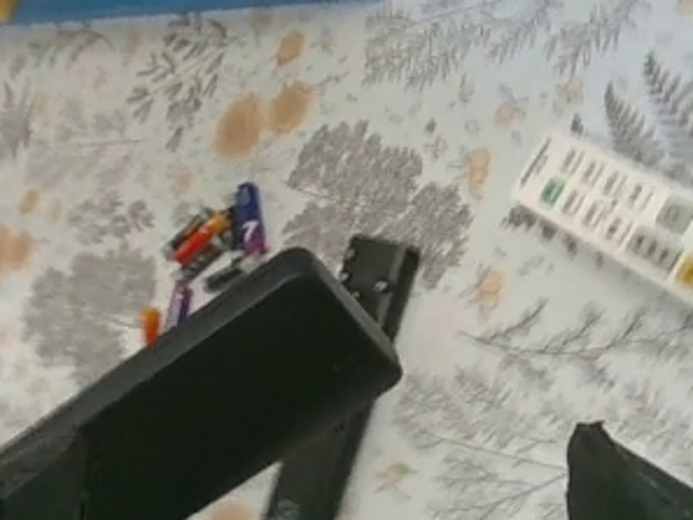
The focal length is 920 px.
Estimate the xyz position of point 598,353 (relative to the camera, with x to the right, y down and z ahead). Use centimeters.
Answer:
(9.8, 3.7, 35.6)

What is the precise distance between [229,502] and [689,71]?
0.970ft

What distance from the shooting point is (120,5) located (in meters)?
0.663

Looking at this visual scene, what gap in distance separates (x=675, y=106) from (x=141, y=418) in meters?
0.270

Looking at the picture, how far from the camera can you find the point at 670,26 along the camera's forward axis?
375 millimetres

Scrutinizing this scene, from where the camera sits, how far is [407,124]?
45.7cm

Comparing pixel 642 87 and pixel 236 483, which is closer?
pixel 236 483

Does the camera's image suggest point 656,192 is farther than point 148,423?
Yes

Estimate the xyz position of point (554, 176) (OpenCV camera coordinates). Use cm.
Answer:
(8.2, -3.3, 36.9)

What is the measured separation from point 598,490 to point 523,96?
0.306 meters

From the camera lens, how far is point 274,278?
0.548 feet

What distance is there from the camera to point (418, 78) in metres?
0.460

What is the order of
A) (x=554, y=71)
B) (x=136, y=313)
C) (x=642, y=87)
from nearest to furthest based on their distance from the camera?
(x=642, y=87), (x=554, y=71), (x=136, y=313)

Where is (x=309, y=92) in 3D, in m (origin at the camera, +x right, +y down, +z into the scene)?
(-0.021, -0.091, 0.513)

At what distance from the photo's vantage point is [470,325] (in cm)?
39.9

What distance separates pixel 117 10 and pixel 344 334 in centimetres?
55.5

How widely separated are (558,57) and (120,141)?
0.333 m

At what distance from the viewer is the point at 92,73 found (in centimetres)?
68.3

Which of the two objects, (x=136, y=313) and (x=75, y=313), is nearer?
(x=136, y=313)

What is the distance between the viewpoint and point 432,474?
38.9cm

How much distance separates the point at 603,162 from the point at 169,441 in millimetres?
234

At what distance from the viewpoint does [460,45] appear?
0.448m

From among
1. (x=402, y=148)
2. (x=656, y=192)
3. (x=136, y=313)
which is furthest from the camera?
(x=136, y=313)
